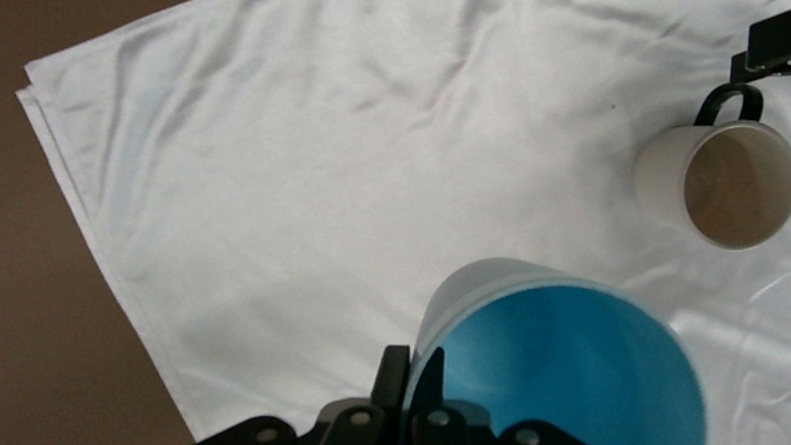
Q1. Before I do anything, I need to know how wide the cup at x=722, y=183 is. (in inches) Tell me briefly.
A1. The real width of the cup at x=722, y=183 is roughly 3.9 in.

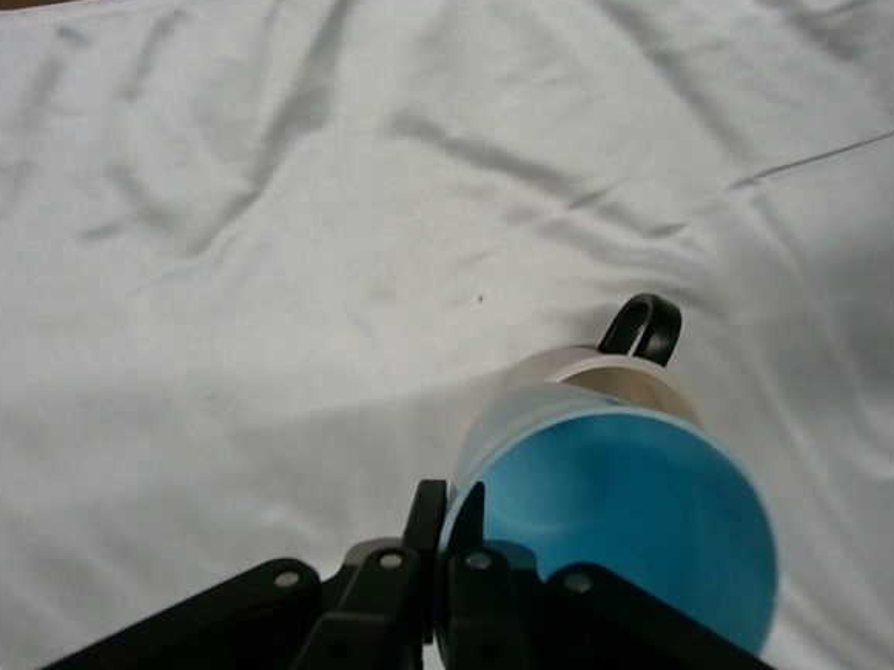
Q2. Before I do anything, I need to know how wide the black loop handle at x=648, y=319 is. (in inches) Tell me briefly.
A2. The real width of the black loop handle at x=648, y=319 is roughly 1.2 in.

